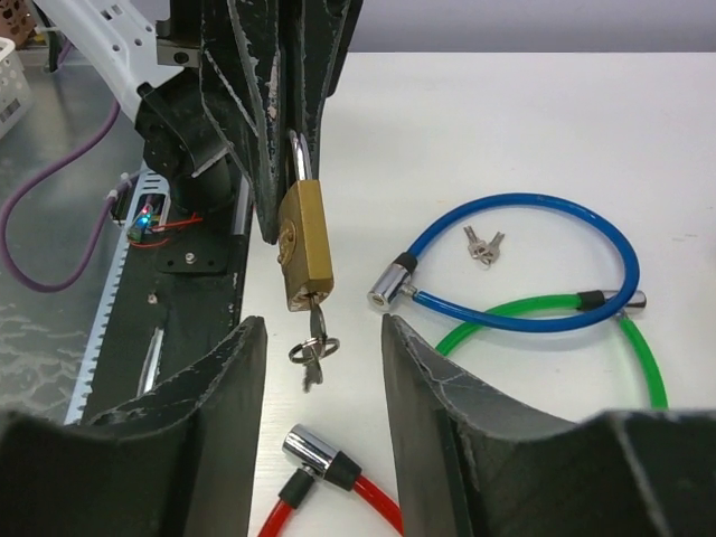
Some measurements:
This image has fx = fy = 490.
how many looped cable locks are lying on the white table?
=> three cable locks
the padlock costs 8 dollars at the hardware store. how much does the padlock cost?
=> the padlock costs 8 dollars.
what is distance of the stiff padlock located at (303, 252) to the camera
=> Approx. 0.138 m.
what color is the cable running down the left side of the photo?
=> the cable on the left is purple.
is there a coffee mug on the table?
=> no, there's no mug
